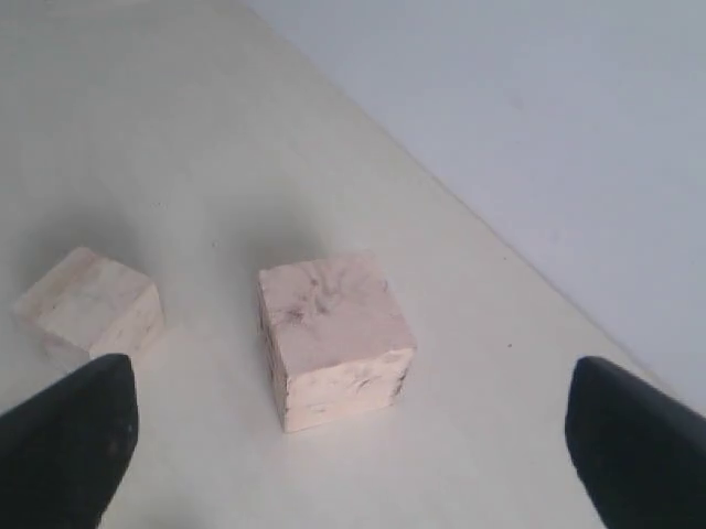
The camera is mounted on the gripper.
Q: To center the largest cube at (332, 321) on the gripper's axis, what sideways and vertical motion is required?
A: left by 9 mm, down by 83 mm
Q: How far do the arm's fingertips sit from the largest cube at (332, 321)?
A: 200 mm
